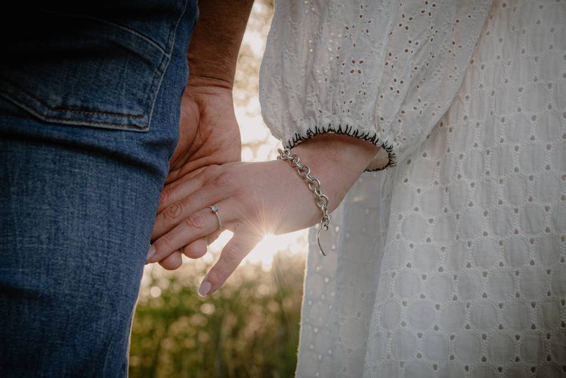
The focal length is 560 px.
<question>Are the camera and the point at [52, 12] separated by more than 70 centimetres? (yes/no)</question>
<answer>No.</answer>
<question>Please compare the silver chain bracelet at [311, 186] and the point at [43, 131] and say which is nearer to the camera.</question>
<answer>The point at [43, 131].</answer>
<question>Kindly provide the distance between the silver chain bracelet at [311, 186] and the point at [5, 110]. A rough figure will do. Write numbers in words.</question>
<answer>Twenty-two centimetres.</answer>
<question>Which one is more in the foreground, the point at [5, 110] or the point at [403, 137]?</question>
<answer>The point at [5, 110].</answer>
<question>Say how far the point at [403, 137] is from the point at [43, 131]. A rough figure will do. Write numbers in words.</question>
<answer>Twenty-seven centimetres.</answer>
